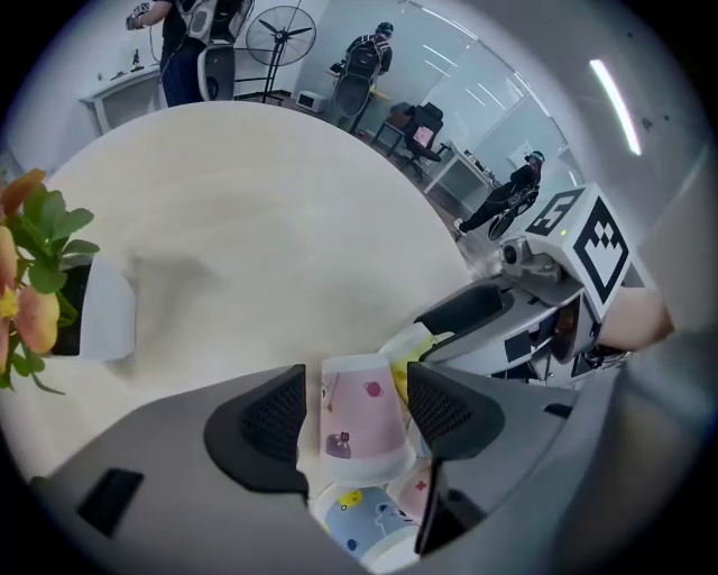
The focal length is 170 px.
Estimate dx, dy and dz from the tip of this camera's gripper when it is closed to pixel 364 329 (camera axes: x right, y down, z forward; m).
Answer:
(0.000, -0.006, 0.063)

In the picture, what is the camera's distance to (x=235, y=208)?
156mm

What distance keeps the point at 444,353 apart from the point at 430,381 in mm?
42

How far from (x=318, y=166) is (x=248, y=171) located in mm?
110

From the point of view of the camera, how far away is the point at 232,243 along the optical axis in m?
0.144

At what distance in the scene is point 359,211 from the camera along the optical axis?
9.43 inches

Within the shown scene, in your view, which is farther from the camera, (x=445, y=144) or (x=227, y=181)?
(x=445, y=144)

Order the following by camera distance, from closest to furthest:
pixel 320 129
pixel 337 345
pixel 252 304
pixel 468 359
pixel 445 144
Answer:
pixel 468 359, pixel 252 304, pixel 337 345, pixel 320 129, pixel 445 144

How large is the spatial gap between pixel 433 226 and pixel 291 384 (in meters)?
0.361

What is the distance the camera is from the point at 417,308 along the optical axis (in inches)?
8.61

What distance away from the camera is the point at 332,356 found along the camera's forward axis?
0.149 metres

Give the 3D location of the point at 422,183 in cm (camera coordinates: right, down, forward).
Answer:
(105.3, -160.2, 236.6)

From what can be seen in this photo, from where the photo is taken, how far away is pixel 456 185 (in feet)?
8.450

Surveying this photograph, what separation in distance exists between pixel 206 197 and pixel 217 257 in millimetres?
86

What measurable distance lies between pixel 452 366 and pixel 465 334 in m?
0.024

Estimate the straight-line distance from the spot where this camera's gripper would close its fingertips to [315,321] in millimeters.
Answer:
66

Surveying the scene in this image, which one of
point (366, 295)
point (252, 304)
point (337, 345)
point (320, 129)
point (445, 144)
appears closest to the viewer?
point (252, 304)

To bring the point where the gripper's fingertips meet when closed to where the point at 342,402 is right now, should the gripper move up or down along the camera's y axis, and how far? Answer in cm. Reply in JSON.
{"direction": "down", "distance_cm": 3.5}

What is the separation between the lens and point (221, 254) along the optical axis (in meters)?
0.135

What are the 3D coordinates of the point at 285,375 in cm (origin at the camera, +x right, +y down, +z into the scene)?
(-3.3, 4.3, 7.1)

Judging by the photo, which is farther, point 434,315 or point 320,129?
point 320,129

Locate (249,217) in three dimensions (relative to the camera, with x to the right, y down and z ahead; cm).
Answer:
(-11.7, -7.3, 16.1)

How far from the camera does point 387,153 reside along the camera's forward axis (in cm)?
237.4

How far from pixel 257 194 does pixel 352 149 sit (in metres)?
0.260

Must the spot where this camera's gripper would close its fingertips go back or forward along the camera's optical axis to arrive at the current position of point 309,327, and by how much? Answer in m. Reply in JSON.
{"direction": "forward", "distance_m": 0.040}

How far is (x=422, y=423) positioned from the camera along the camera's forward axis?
68 millimetres

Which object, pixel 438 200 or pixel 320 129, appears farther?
pixel 438 200
